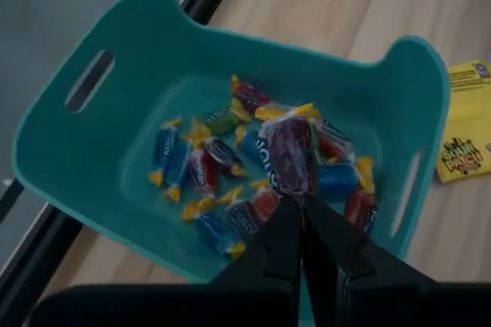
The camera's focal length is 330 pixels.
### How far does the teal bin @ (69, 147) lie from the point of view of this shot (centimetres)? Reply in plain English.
Relative to the camera, the teal bin @ (69, 147) sits at a depth of 20.1 cm.

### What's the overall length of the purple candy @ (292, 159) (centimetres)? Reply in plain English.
Judging from the image, the purple candy @ (292, 159) is about 2.7 cm long.

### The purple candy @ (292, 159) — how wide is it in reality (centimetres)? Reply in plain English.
To grasp the purple candy @ (292, 159), the gripper must open about 1.7 cm.

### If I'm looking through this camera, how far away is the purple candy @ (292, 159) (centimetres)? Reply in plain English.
The camera sees the purple candy @ (292, 159) at a depth of 10.5 cm.

